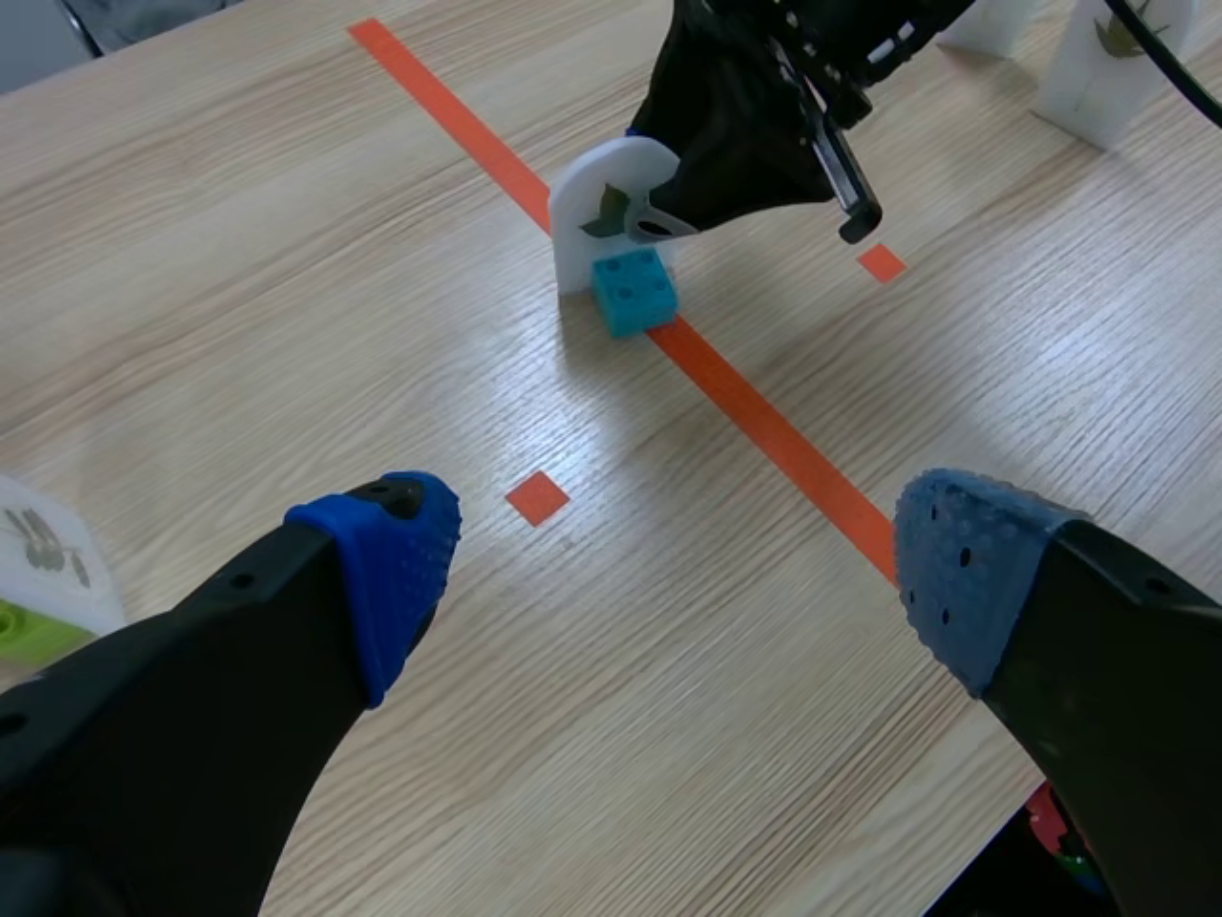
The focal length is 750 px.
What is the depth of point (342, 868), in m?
0.257
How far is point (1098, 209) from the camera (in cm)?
39.8
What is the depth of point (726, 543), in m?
0.312
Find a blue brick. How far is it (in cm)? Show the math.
Pixel: (634, 291)
Edge pixels: (623, 255), (646, 330)
Size in pixels = √((646 − 623)² + (330 − 255)²) = 78 px
True size ≈ 3.7 cm
Distance from the camera = focal length × true size / size in pixels = 750 × 3.7 / 78 = 35.6 cm
